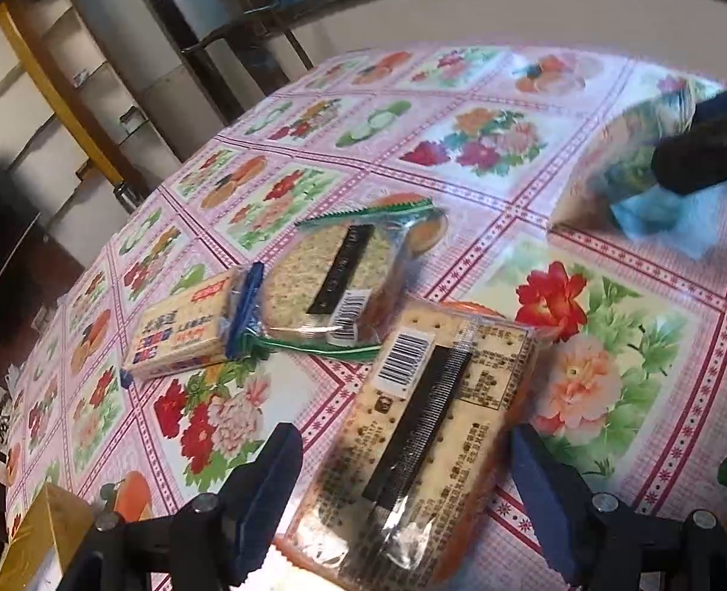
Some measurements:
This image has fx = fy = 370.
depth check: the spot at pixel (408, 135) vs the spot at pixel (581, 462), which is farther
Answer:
spot at pixel (408, 135)
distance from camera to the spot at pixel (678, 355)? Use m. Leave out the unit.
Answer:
0.100
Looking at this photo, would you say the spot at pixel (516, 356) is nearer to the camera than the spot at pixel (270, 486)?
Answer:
Nope
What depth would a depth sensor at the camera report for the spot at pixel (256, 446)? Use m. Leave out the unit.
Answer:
0.155
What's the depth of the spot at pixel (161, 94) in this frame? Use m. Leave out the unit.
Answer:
1.661
